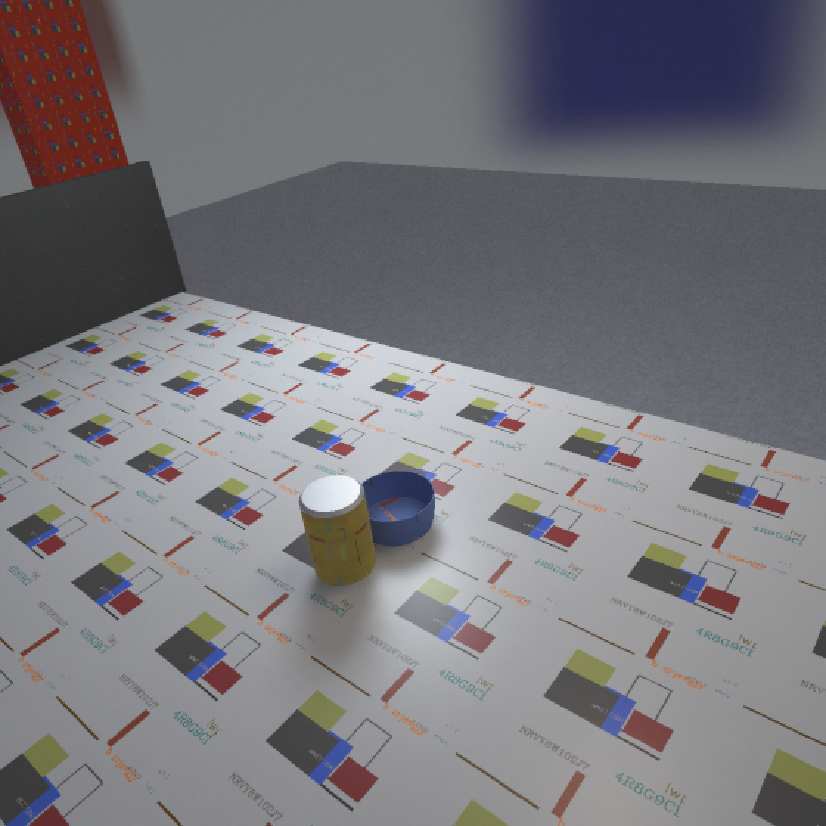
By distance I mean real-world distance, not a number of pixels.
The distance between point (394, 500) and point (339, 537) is 17.1 centimeters.
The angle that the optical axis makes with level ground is 31 degrees.
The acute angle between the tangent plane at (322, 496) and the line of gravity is 90 degrees.
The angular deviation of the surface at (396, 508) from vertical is 90 degrees.
